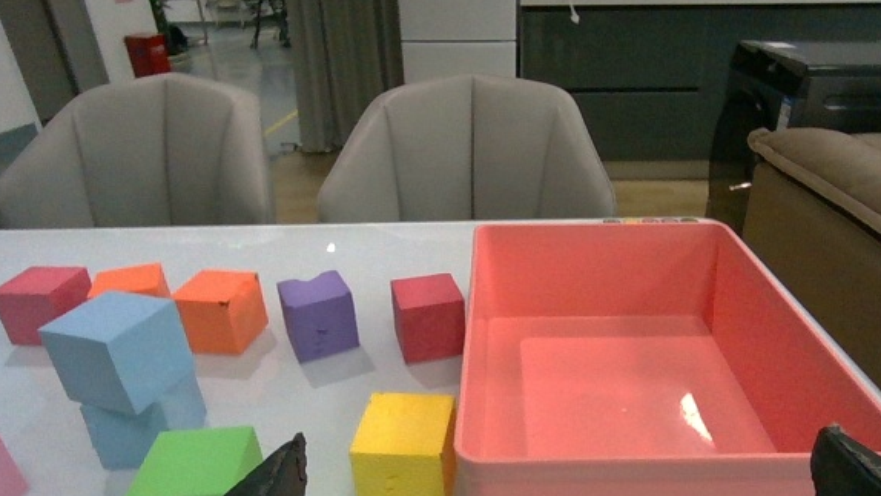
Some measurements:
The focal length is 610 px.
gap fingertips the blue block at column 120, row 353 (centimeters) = 39.4
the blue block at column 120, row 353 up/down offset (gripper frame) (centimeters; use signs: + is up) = -15.8
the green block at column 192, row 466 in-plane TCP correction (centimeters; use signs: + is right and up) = [-19.0, -20.3]
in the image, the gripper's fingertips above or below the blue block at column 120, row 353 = below
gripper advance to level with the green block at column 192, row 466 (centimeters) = 20.3
